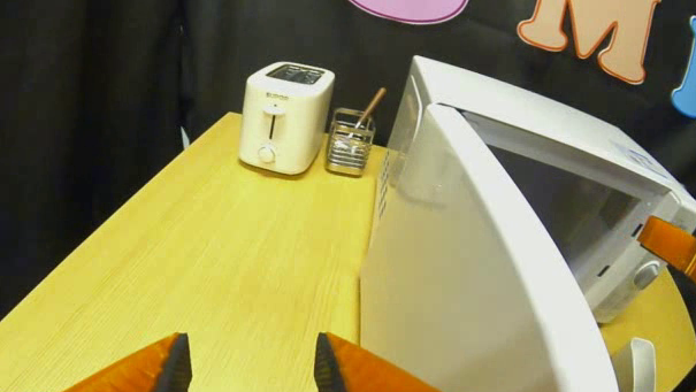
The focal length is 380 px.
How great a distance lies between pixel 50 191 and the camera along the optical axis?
1.408 ft

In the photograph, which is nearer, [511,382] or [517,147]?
[511,382]

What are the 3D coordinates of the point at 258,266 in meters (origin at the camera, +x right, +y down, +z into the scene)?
(-0.101, 0.093, 0.408)

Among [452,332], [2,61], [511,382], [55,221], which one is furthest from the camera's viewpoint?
[55,221]

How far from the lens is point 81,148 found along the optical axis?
0.49m

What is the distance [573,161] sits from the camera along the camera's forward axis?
0.33 metres

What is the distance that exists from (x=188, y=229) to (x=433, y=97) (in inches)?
12.98

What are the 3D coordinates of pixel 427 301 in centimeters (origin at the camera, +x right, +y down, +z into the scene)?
(5.6, 7.9, 23.5)

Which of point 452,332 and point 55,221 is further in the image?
point 55,221

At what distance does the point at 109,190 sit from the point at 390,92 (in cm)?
62.9

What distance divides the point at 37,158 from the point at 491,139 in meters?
0.59

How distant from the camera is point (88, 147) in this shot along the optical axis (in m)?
0.51

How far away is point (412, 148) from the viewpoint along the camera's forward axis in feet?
1.15

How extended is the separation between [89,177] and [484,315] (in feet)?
2.16

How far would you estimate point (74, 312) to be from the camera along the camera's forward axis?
0.864 ft

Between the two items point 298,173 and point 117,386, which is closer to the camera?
point 117,386

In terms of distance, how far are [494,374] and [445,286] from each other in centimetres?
8.3

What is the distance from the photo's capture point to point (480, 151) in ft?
0.79

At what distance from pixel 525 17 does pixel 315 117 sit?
1.620ft

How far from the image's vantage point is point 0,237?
34.7 centimetres

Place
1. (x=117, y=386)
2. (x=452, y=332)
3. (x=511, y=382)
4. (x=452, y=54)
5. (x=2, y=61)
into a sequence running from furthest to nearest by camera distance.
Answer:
(x=452, y=54), (x=2, y=61), (x=452, y=332), (x=511, y=382), (x=117, y=386)

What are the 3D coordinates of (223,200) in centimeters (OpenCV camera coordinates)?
(-17.3, 0.8, 49.2)

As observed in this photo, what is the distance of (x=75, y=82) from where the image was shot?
0.43 m
